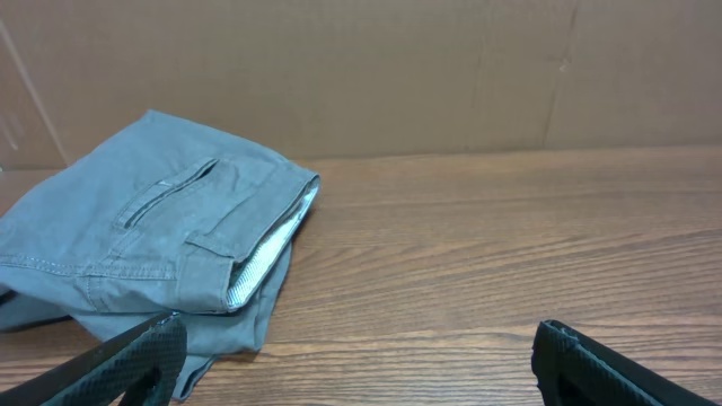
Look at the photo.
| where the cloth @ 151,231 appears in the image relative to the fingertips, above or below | Above. |
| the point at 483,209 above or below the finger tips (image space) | Above. |
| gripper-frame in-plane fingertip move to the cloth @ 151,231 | Left by 17.6 cm, down by 8.3 cm. |
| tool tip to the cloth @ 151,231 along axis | 19.2 cm. |
